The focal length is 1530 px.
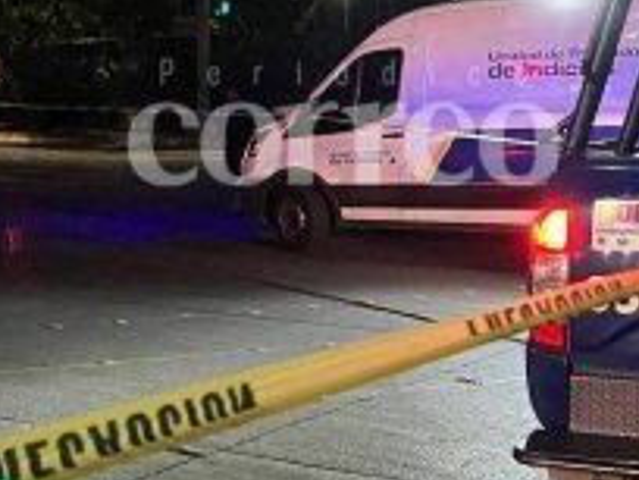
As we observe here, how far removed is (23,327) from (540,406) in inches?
223

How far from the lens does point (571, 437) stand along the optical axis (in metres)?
5.09

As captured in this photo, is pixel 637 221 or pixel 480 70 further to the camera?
pixel 480 70

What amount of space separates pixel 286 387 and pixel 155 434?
0.52 metres

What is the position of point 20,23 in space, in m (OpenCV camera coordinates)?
(-7.35, -5.31, 37.45)

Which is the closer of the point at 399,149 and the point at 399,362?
the point at 399,362

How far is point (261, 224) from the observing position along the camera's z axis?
16.1m

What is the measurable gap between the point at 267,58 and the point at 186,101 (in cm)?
242

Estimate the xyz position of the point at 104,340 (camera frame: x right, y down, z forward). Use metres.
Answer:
(-1.35, 0.62, 9.69)

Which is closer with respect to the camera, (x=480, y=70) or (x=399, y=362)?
(x=399, y=362)

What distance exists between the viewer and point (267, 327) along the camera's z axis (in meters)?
10.2

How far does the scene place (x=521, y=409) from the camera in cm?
792

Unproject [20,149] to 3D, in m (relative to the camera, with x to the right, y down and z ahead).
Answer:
(-6.30, -1.92, 32.25)

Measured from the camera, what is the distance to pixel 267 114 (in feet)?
114

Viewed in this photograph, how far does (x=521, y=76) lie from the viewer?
1510cm

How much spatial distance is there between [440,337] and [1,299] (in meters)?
7.21

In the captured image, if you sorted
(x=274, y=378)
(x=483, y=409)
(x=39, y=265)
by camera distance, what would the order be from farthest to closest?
(x=39, y=265) > (x=483, y=409) > (x=274, y=378)

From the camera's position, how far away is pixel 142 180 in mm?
23690

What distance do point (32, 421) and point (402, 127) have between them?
7.69 meters

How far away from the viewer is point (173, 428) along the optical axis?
141 inches

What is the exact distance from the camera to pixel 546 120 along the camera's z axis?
48.3 feet

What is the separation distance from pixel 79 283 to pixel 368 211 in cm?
346

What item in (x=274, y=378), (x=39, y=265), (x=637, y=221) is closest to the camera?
(x=274, y=378)
